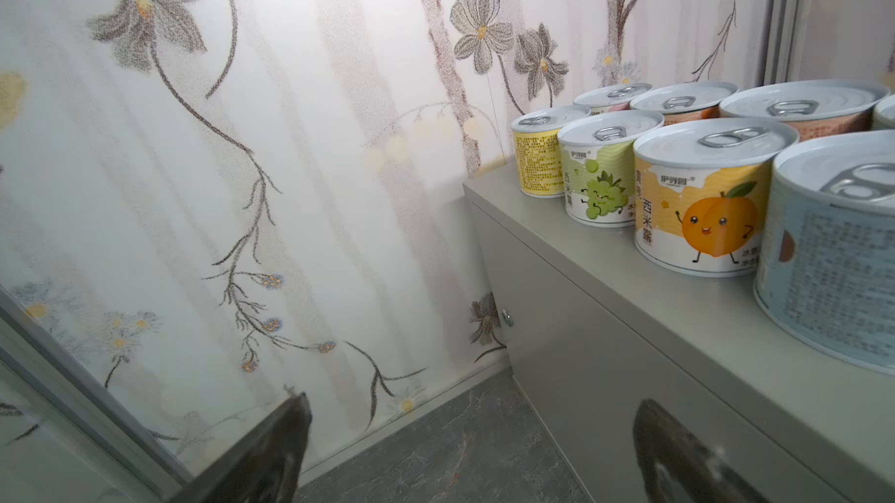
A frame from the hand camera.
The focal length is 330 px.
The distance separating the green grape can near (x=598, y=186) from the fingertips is 18 centimetres.
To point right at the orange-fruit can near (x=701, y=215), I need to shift 12 centimetres to the right and 1 centimetre up.
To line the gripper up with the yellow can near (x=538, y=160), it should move 7 centimetres to the right and 0 centimetres up.
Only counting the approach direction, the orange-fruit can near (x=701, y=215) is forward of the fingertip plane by 9 centimetres.
